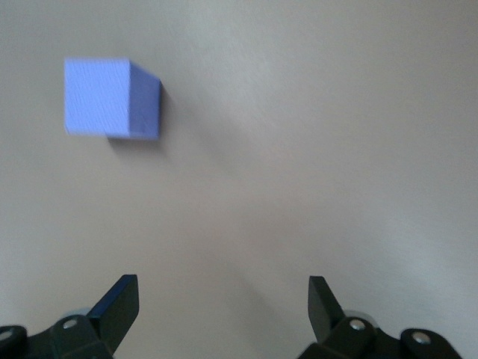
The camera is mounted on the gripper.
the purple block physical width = 8 centimeters
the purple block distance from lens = 24 centimeters
